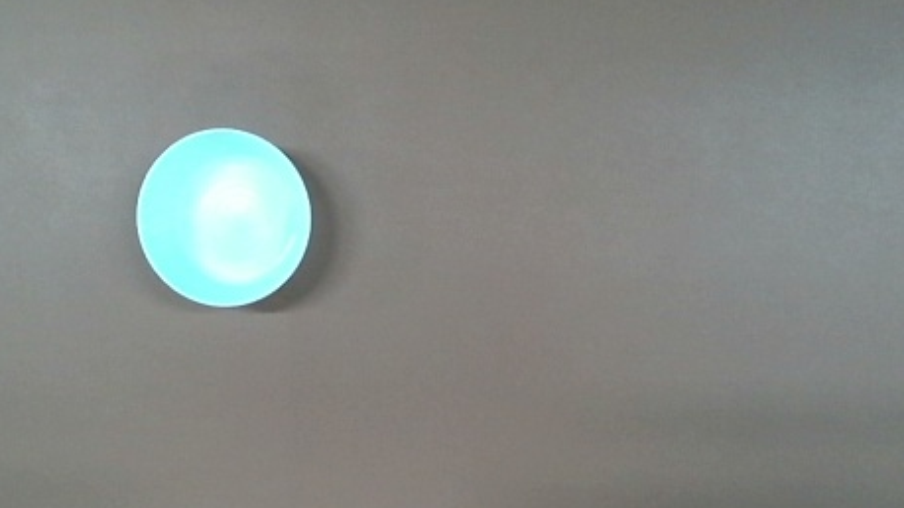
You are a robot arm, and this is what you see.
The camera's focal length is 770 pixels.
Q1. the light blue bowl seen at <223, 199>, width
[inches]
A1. ~4.8 inches

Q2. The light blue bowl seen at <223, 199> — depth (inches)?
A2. ~21.7 inches

